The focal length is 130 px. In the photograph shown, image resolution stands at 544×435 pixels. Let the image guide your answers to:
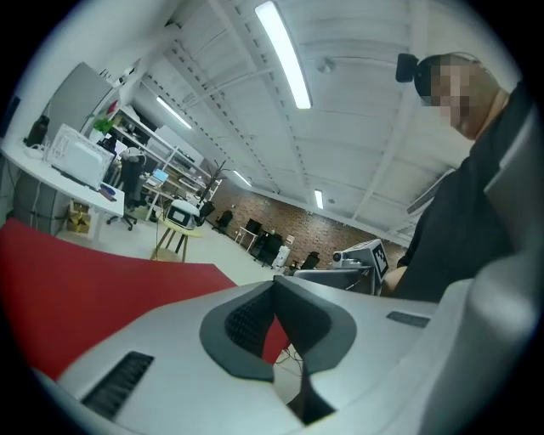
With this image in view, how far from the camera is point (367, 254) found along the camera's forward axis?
0.180 meters

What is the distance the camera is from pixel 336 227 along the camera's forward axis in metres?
4.606

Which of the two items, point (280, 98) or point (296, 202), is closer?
point (280, 98)

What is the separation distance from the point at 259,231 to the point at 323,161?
12.272ft

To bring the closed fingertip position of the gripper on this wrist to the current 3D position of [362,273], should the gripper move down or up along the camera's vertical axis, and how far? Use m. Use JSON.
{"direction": "down", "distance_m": 0.038}

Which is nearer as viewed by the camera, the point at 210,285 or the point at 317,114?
the point at 210,285

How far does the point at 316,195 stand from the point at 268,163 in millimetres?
1798

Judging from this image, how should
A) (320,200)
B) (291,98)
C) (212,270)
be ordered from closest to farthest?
(212,270) < (291,98) < (320,200)

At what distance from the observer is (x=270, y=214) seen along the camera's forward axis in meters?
5.438

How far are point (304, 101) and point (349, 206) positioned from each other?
363.2 cm

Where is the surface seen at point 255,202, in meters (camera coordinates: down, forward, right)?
(-0.684, 5.800, -0.842)

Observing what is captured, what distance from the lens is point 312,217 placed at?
4.959 metres

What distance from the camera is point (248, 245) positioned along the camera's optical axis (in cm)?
527.9

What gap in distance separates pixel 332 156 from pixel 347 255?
2.714 m

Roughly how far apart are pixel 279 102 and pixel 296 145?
1033 mm

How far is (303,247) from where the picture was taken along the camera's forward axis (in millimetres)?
4693

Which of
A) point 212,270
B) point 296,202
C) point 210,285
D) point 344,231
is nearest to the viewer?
point 210,285

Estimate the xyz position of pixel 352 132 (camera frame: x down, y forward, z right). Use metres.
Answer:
(-1.323, 1.611, 1.222)

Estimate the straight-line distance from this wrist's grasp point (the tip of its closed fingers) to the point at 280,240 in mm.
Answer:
4739

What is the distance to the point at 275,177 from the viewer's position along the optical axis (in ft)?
14.914

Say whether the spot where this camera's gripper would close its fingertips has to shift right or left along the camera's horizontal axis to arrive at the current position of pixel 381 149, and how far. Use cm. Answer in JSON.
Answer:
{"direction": "right", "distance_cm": 171.3}

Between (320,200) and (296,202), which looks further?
(296,202)

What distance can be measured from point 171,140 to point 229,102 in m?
3.166

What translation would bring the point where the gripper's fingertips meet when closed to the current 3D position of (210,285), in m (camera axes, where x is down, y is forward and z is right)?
(0.282, 0.439, -0.318)

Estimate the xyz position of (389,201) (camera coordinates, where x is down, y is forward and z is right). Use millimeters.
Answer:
(-393, 2544, 2867)

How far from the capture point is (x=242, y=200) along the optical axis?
5.993 m

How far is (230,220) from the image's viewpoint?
578.5cm
